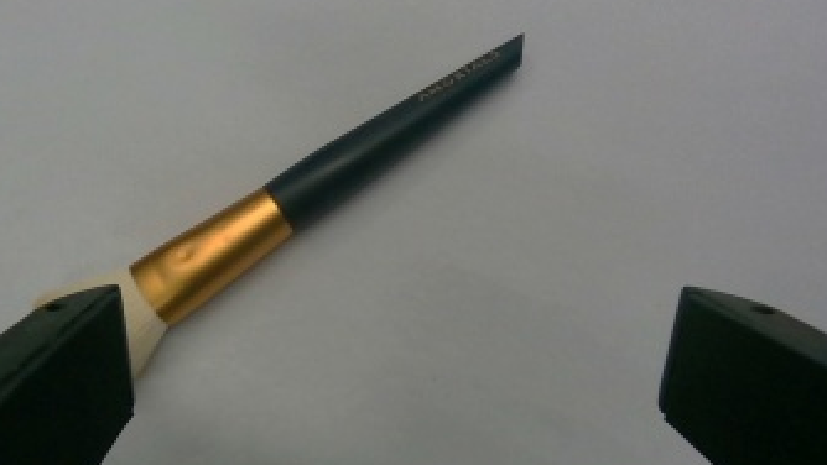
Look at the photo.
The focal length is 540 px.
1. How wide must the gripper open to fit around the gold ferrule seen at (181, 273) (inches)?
0.7 inches
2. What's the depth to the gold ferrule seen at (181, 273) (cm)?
15.4 centimetres
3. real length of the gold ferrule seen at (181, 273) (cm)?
4.6 centimetres
